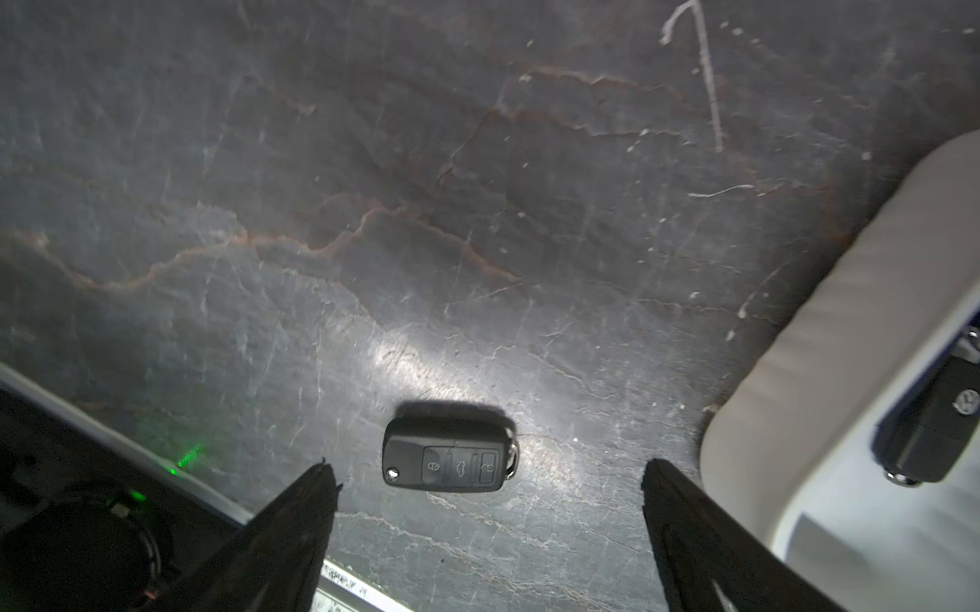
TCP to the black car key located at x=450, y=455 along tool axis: 0.055 m
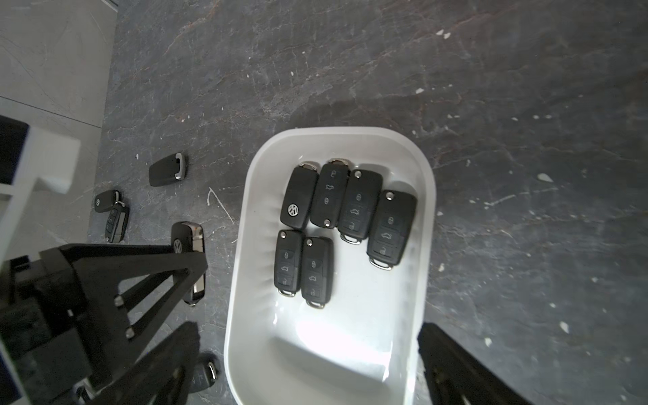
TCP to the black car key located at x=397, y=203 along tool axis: 0.121 m
